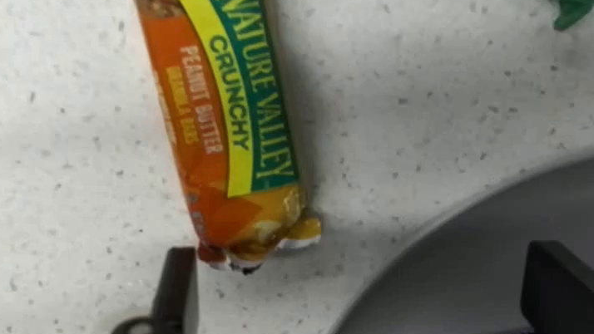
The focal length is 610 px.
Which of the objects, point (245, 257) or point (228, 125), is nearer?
point (228, 125)

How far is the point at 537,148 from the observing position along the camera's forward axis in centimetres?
23.1

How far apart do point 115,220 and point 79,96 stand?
0.048 m

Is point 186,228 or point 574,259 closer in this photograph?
point 574,259

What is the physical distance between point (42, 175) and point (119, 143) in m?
0.031

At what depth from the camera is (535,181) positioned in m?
0.229

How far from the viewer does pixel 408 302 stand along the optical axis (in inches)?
9.56

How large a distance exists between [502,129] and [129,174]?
136 millimetres

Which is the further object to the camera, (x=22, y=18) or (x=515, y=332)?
(x=515, y=332)

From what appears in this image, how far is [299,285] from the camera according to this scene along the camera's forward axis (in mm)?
239

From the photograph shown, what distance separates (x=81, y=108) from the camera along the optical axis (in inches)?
8.16

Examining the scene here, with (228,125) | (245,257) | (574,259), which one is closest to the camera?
(574,259)

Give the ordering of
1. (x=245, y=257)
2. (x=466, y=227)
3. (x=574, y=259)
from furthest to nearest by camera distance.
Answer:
(x=466, y=227) > (x=245, y=257) > (x=574, y=259)

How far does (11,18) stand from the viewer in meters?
0.195

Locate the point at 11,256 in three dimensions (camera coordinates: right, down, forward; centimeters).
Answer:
(-10.9, 3.4, 22.2)

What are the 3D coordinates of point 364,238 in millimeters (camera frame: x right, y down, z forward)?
(26, 28, 236)

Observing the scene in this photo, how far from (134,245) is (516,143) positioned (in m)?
0.147

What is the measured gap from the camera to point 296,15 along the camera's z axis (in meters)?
0.206

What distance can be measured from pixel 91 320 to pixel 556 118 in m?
0.192

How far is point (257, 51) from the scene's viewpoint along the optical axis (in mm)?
182

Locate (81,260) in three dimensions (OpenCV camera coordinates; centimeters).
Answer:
(-8.3, 3.6, 22.6)

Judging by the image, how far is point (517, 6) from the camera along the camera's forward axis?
21.3 cm
